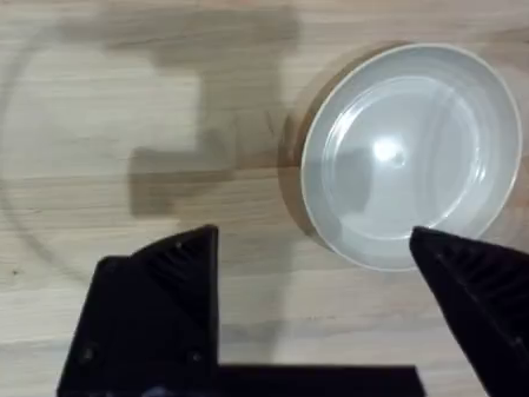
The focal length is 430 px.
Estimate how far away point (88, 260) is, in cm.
34.4
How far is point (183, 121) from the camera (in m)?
0.322
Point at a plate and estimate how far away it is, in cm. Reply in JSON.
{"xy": [410, 154], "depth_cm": 34.8}
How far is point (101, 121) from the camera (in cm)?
31.6
